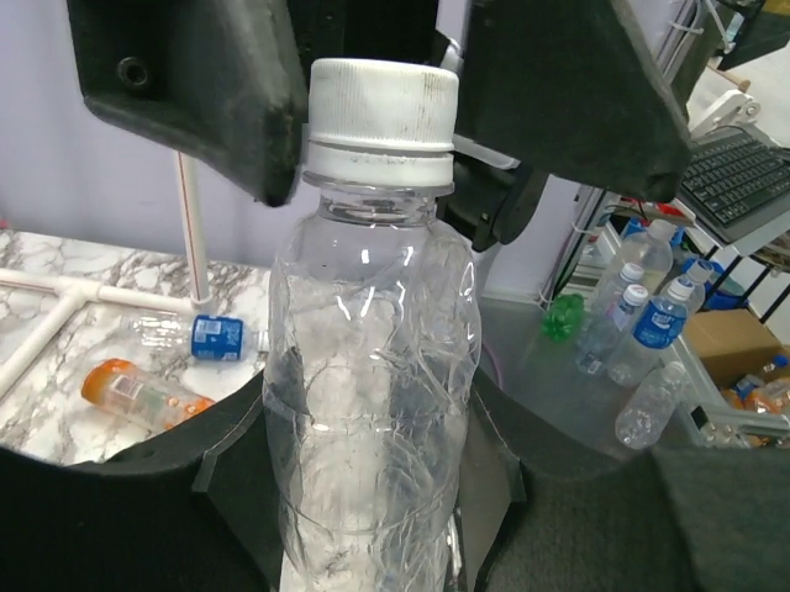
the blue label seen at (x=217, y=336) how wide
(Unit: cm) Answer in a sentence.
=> A gripper closing on the blue label seen at (x=217, y=336) needs an opening of about 7.0 cm.
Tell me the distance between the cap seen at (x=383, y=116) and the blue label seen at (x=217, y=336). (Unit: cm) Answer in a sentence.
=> A string stretched from the cap seen at (x=383, y=116) to the blue label seen at (x=217, y=336) would measure 67.2 cm.
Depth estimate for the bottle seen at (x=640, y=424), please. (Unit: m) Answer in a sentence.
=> The bottle seen at (x=640, y=424) is at a depth of 0.737 m.
